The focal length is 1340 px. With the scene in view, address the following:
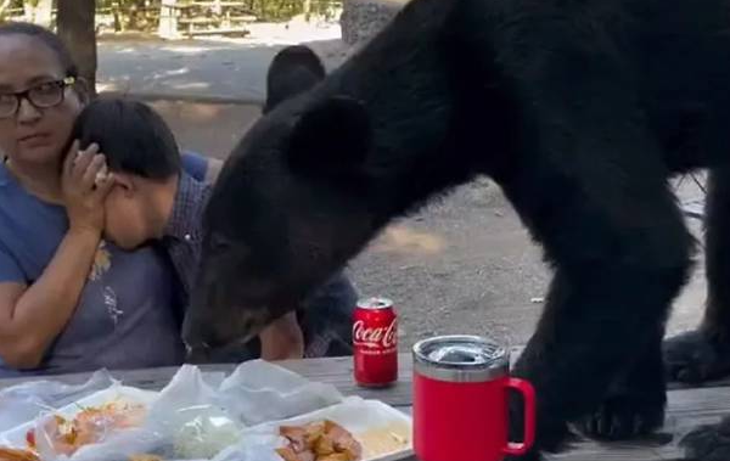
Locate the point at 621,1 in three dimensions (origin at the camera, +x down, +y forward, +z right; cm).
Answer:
(-39, 230, 44)

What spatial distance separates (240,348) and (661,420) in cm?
93

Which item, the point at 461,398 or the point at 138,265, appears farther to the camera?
the point at 138,265

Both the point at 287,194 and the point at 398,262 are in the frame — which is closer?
the point at 287,194

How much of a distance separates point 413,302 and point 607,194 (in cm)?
359

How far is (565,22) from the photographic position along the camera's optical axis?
7.27ft

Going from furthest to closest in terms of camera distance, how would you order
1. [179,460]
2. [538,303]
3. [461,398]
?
[538,303], [179,460], [461,398]

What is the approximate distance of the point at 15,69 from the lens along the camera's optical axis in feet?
8.92

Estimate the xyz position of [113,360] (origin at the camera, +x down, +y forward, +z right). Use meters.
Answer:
(0.27, 2.77, -0.52)

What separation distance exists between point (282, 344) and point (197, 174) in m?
0.44

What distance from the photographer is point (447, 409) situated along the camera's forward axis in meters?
1.67

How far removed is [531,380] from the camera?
215cm

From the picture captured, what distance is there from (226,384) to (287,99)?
0.59 metres

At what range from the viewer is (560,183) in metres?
2.15

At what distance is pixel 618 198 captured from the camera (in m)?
2.10

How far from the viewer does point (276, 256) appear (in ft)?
8.07

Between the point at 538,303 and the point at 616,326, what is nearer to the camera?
the point at 616,326

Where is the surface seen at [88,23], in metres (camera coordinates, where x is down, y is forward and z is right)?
(-1.00, 6.45, -1.34)

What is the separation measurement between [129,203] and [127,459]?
0.80 metres

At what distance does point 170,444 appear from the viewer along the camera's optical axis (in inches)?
82.6

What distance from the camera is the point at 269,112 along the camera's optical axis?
2.55 metres

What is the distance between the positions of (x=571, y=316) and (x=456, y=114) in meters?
0.46

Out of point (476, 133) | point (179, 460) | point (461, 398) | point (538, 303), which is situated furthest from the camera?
point (538, 303)
